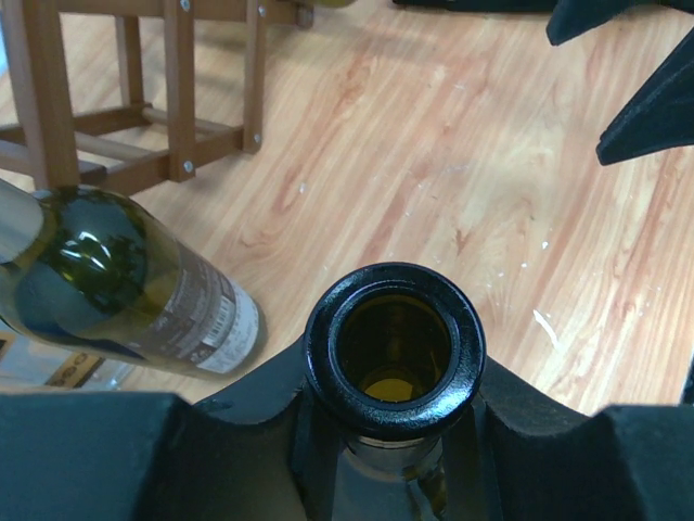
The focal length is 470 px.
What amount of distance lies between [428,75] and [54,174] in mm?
337

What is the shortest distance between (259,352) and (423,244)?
161mm

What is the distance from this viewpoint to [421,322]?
100mm

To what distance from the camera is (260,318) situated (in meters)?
0.39

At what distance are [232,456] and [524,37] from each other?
0.51 meters

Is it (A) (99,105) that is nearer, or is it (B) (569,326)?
(B) (569,326)

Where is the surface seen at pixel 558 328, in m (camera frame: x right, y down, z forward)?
(0.169, 0.054, 0.357)

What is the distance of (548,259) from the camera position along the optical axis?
37.7cm

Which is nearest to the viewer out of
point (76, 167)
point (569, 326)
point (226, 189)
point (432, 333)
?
point (432, 333)

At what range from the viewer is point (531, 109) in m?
0.43

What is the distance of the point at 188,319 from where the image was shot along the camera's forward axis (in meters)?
0.26

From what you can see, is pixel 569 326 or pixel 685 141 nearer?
pixel 685 141

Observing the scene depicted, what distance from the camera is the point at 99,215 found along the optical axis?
0.687 ft

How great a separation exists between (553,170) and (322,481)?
38.3 cm

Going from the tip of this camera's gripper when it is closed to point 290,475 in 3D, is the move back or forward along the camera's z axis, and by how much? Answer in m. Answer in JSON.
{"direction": "back", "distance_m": 0.079}

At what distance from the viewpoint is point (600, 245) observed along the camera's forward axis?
0.37 meters

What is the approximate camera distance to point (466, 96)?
44.1 cm

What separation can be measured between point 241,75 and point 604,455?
506 mm

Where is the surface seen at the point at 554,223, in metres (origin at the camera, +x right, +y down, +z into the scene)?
(0.179, -0.032, 0.387)

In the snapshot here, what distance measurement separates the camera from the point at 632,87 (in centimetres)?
42.1

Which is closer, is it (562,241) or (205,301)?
(205,301)

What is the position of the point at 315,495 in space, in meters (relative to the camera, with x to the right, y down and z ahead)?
(-0.006, 0.042, 0.085)

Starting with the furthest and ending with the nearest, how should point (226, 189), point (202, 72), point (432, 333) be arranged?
point (202, 72) → point (226, 189) → point (432, 333)

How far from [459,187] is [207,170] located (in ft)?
0.76

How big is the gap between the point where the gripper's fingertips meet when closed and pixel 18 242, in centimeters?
14.1

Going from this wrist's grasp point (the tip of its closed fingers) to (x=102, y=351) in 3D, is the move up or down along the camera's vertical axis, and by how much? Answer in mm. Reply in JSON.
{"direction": "down", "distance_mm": 24}

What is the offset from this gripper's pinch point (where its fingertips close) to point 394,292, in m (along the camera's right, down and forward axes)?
(-0.006, -0.014, -0.054)
